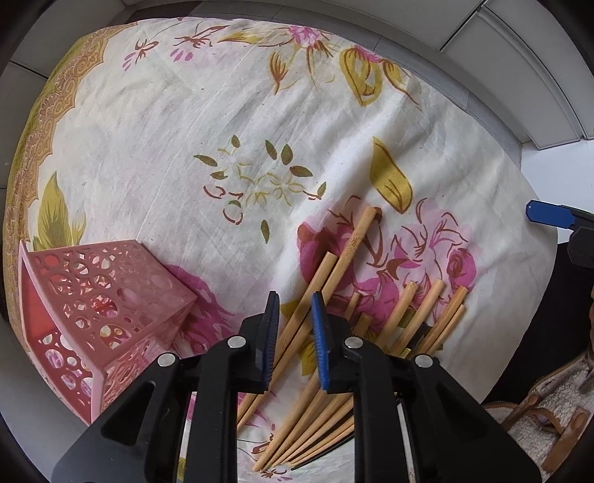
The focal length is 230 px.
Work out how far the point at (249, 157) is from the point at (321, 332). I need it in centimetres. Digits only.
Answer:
11
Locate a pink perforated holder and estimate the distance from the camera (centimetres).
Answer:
(104, 297), 7cm
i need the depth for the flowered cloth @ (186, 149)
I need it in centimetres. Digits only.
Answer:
14
